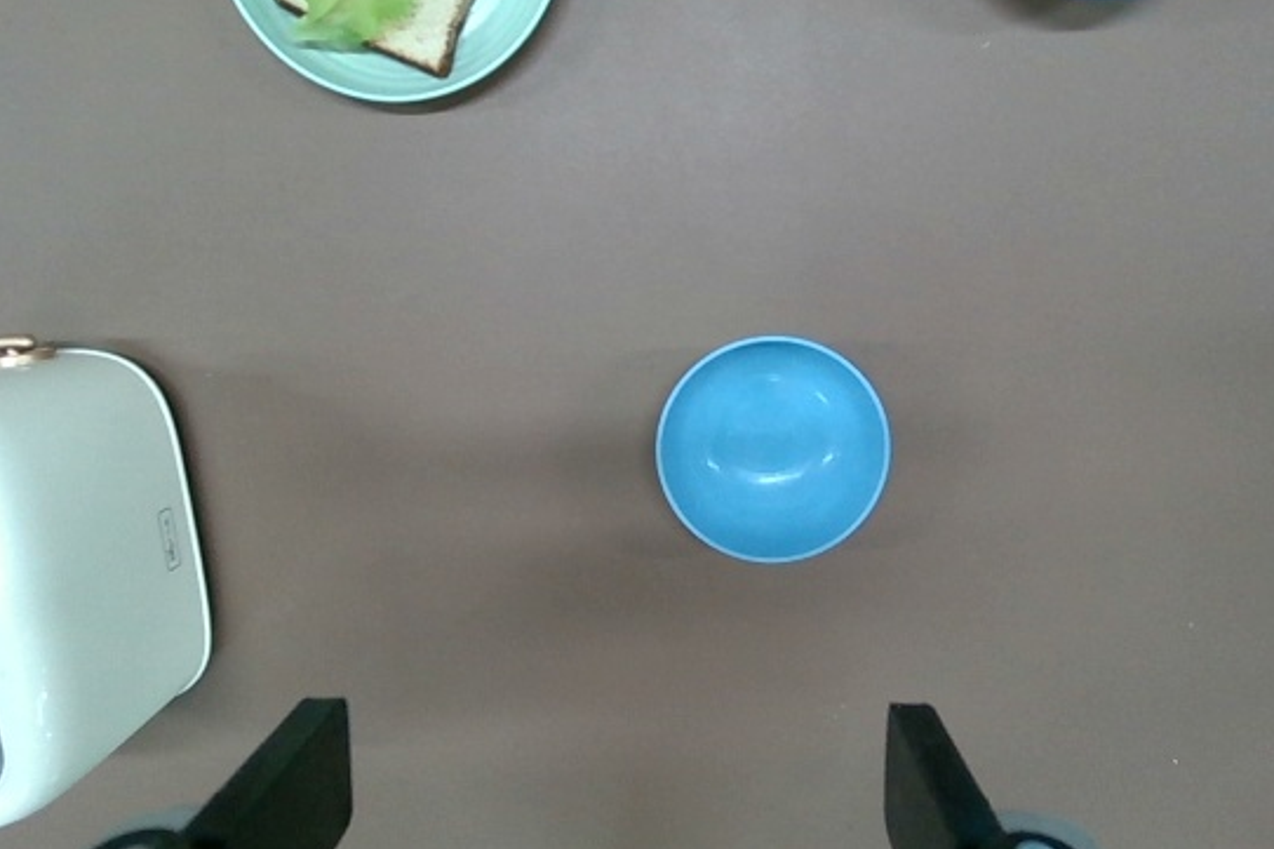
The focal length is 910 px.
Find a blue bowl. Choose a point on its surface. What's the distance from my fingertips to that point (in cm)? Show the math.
Where the fingertips would meet: pixel (622, 724), depth: about 16.4 cm
Blue bowl: pixel (774, 440), depth: about 56.2 cm
Forward = object depth - fingertip depth = 56.2 - 16.4 = 39.8 cm
Right of the fingertips: about 6.9 cm
Down from the fingertips: about -2.4 cm
Distance = sqrt(forward^2 + right^2 + down^2) = sqrt(39.8^2 + 6.9^2 + (-2.4)^2) = 40.5 cm
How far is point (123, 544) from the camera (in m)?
0.502
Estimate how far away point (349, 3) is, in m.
0.506
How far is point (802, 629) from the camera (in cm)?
59.5
